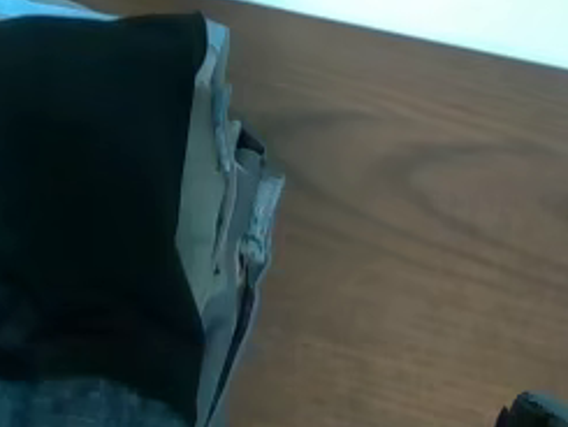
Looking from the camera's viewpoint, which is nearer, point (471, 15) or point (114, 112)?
point (114, 112)

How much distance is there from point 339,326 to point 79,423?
18.3 centimetres

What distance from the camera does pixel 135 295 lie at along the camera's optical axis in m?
0.308

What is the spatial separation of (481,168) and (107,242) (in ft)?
0.851

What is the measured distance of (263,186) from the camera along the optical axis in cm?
37.9

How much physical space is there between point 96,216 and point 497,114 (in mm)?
290

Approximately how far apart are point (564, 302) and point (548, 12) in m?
0.171

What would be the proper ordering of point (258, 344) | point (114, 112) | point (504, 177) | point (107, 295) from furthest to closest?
point (504, 177)
point (258, 344)
point (114, 112)
point (107, 295)

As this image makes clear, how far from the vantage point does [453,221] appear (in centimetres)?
46.5

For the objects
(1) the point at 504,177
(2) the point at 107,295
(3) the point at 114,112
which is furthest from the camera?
(1) the point at 504,177

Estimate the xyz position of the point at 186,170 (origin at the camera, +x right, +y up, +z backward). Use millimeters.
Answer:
(-44, 19, -337)

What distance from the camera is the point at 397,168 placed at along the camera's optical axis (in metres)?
0.470

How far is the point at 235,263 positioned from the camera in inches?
14.19

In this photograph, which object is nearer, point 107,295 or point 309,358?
point 107,295

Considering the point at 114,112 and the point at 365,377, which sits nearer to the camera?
the point at 114,112

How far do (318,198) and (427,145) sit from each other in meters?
0.081

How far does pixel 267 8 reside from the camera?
0.496m

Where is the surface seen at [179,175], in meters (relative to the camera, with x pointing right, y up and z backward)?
(-0.047, 0.017, -0.332)

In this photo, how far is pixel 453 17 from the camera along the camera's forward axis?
1.614 feet

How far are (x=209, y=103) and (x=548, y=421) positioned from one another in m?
0.278

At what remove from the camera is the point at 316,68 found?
48.5 cm

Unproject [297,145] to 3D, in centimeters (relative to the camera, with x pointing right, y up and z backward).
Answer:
(0.6, 4.2, -46.1)

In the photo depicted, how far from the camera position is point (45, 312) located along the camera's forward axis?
0.308m
